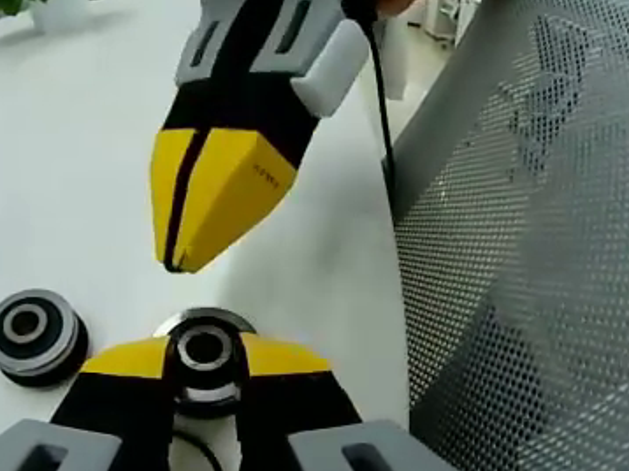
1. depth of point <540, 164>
166 millimeters
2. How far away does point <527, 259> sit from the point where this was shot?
157 millimeters
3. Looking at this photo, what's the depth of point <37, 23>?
521 millimeters
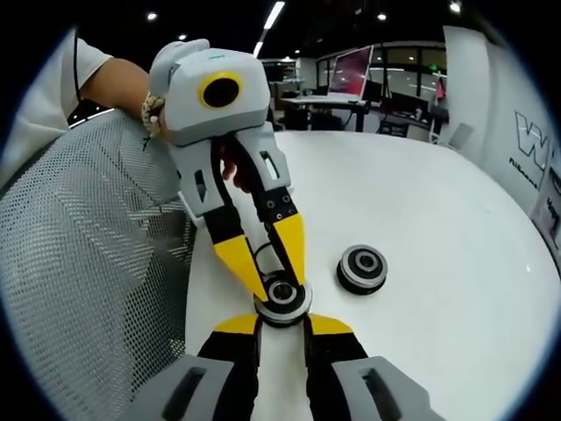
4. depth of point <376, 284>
126 millimeters
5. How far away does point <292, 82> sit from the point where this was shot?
2590 millimeters
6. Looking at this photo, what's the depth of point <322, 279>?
151 millimeters
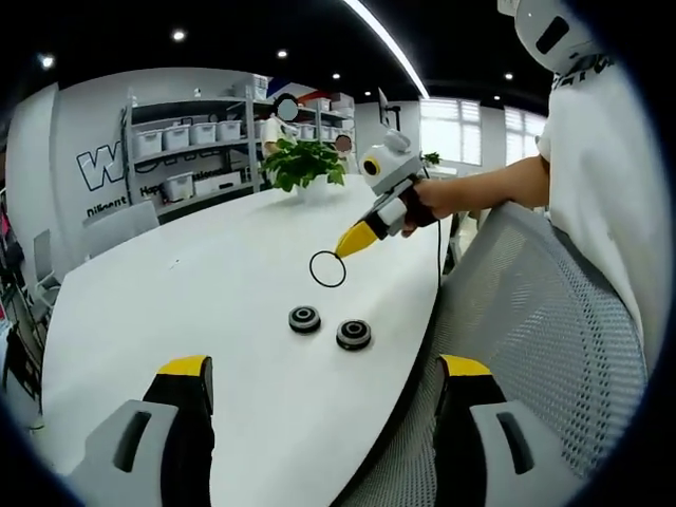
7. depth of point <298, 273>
429 millimeters
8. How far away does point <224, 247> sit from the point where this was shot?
568 millimeters
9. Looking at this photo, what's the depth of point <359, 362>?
239 millimeters
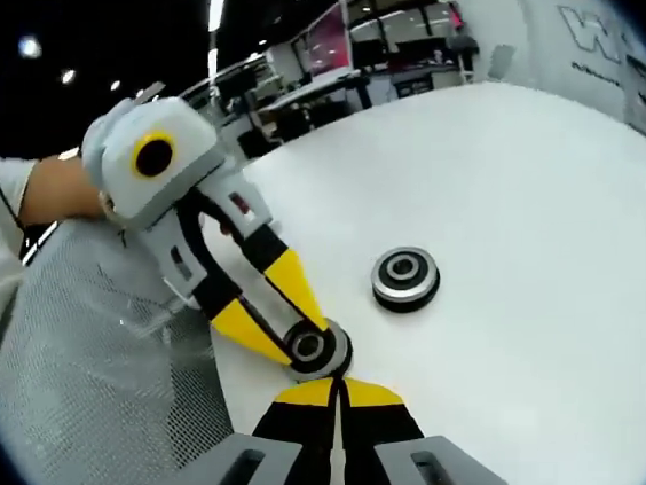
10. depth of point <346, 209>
248 millimeters
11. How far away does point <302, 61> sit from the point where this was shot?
3353 millimeters
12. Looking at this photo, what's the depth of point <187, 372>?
162 millimeters
